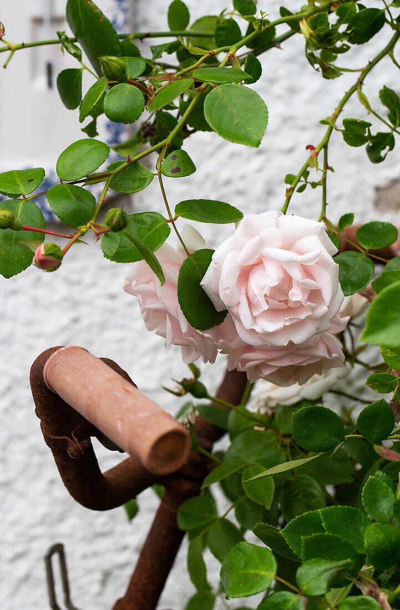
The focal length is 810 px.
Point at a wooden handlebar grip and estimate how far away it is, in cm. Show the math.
Pixel: (117, 408)
Opposite edges: (50, 356), (183, 462)
Size in pixels = sqrt((183 - 50)^2 + (462 - 356)^2) = 170 px
Actual size: about 8.2 cm
Depth = focal length * actual size / size in pixels = 810 * 8.2 / 170 = 39.1 cm
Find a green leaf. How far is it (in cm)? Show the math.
Pixel: (196, 293)
Opposite edges: (191, 254), (203, 330)
Size in pixels = sqrt((203 - 191)^2 + (330 - 254)^2) = 77 px
Actual size: about 4.7 cm
Depth = focal length * actual size / size in pixels = 810 * 4.7 / 77 = 49.4 cm
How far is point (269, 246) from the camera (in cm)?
47.9
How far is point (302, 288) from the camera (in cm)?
47.2
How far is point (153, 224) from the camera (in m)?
0.490
